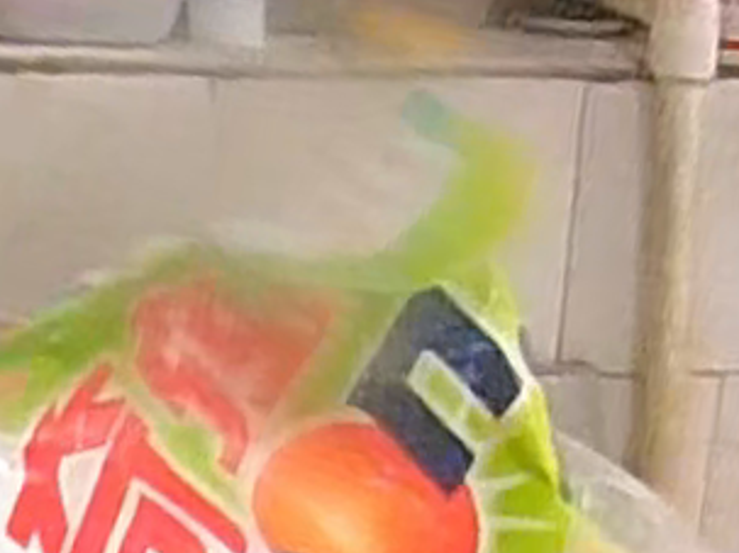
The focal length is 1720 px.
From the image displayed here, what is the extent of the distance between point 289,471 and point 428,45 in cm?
19.8

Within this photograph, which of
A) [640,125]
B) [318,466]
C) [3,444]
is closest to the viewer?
[3,444]

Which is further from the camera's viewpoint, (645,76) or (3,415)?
(645,76)

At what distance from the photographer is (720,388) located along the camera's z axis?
0.766 metres

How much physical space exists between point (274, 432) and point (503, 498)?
0.089 meters

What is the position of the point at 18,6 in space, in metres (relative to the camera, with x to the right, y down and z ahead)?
(-0.141, -0.109, 0.702)

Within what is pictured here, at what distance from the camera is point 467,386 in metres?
0.634

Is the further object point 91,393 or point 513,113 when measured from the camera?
point 513,113

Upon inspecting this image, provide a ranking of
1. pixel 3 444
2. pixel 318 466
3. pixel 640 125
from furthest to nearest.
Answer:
pixel 640 125 > pixel 318 466 > pixel 3 444

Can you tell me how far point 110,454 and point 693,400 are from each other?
0.282 metres

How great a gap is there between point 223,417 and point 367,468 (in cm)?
5.7

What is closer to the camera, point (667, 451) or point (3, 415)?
point (3, 415)

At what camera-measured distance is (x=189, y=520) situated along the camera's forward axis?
600mm

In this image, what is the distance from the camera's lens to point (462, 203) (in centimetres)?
58.4

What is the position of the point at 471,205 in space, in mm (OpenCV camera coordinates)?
(35, -24, 584)

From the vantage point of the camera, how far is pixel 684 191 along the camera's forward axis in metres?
0.705

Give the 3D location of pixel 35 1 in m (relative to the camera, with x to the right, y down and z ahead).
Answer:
(-0.134, -0.111, 0.701)

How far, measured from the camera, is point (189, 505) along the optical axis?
23.77 inches

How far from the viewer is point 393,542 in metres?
0.635

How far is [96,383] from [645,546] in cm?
21.0

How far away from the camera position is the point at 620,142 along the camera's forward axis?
2.329ft

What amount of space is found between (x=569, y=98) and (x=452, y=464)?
0.547ft

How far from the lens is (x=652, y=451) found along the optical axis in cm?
75.7
